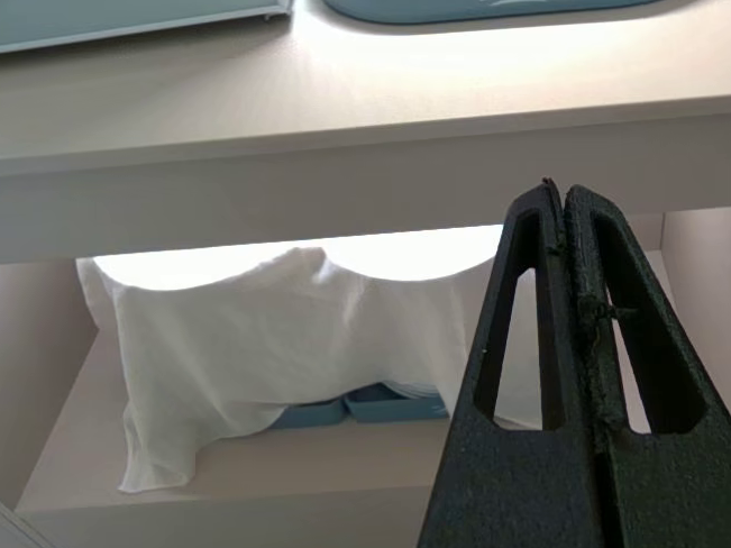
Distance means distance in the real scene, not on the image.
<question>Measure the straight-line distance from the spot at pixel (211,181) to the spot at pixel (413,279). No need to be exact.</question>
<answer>Going straight from the spot at pixel (211,181) to the spot at pixel (413,279) covers 255 millimeters.</answer>
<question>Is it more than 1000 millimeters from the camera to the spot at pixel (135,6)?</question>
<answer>no</answer>
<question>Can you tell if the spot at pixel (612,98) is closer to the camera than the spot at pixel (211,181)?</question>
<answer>yes</answer>
